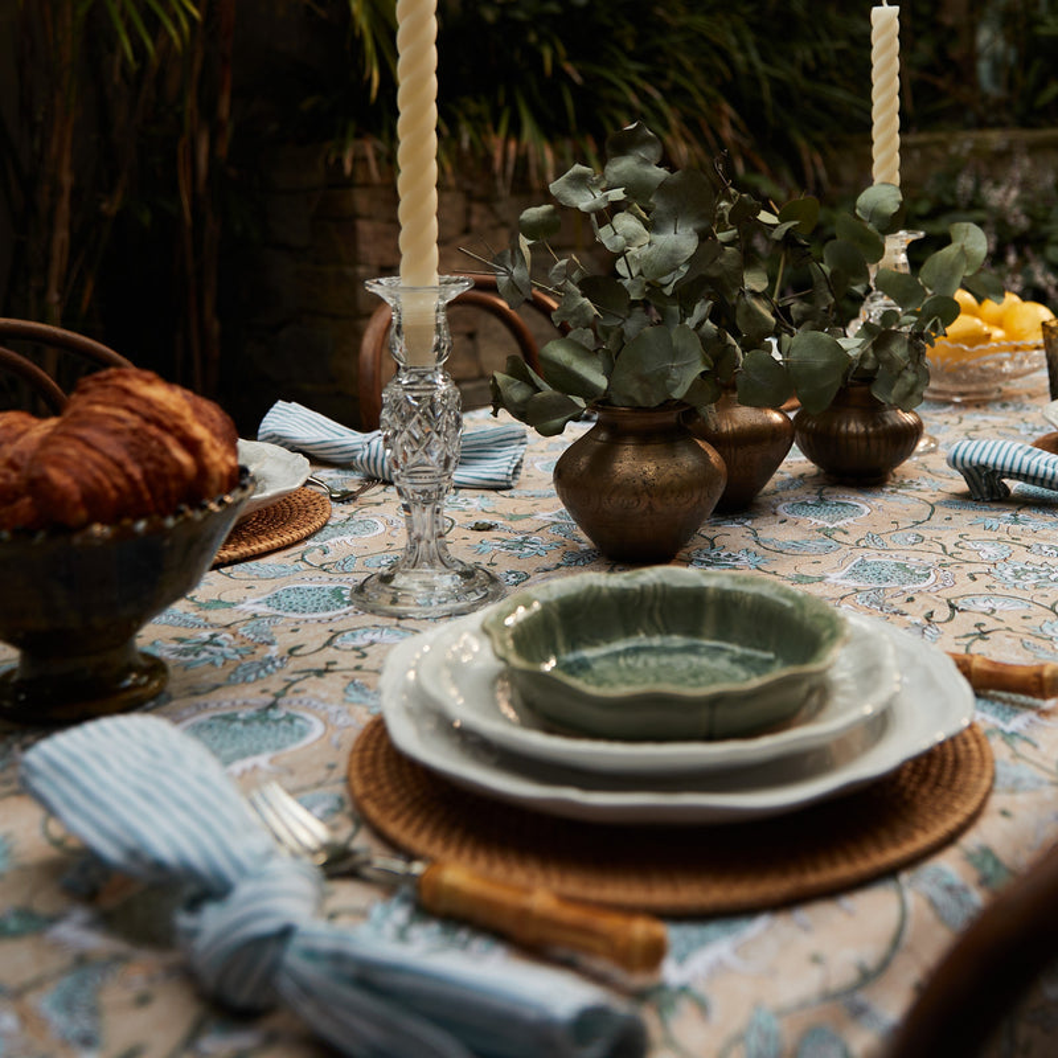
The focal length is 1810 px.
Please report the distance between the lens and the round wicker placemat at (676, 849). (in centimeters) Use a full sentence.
From where the picture was taken, the round wicker placemat at (676, 849) is about 83.2 cm away.
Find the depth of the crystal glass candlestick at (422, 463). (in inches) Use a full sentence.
The range from the camera to the crystal glass candlestick at (422, 463) is 48.1 in.
